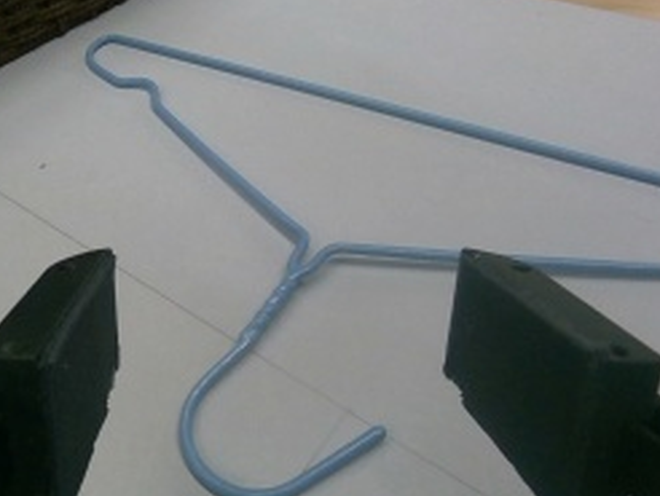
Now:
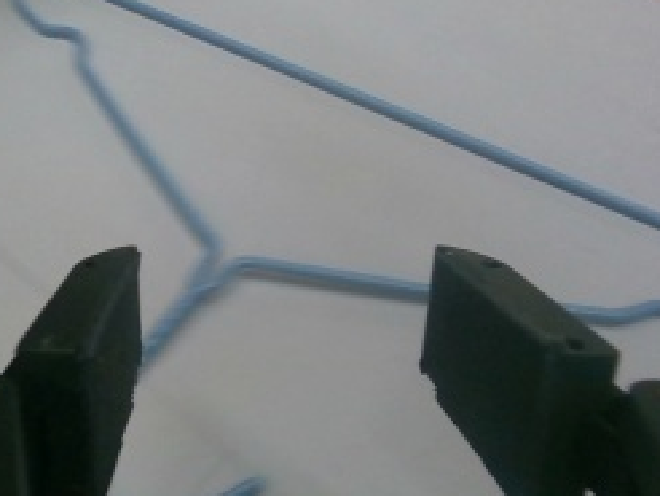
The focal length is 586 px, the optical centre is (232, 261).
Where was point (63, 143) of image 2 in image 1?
[149, 168]
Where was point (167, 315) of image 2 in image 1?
[270, 298]
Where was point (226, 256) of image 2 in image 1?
[316, 245]
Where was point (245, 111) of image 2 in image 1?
[311, 132]
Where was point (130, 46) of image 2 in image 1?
[198, 90]
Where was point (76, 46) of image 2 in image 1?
[149, 93]
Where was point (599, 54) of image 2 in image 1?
[621, 67]
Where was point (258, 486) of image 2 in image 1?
[383, 434]
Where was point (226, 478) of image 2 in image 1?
[349, 431]
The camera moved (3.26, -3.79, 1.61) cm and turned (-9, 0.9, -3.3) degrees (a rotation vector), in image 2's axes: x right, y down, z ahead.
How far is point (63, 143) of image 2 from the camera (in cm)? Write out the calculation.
Same point in image 1: (149, 168)
Lens distortion: small
Corrected for the turn = (149, 168) rotated by (9, -0.9, 3.3) degrees = (145, 65)
Parallax in x = 145 - 63 = 82 px
Pixels from centre = 145 - 232 = -87 px
Depth = (focal length × move right - pixels from centre × move ahead) / parallax = (586 × 3.26 - (-87) × 1.61) / 82 = (1910.36 - (-140.07)) / 82 = 2050.43 / 82 = 25.0 cm
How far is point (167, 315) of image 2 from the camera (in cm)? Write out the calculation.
Same point in image 1: (270, 298)
Lens distortion: small
Corrected for the turn = (270, 298) rotated by (9, -0.9, 3.3) degrees = (261, 208)
Parallax in y = 208 - 315 = -107 px
Pixels from centre = 208 - 261 = -53 px
Depth = (focal length × move down - pixels from centre × move ahead) / parallax = (586 × (-3.79) - (-53) × 1.61) / (-107) = (-2220.94 - (-85.33)) / (-107) = -2135.61 / (-107) = 20.0 cm
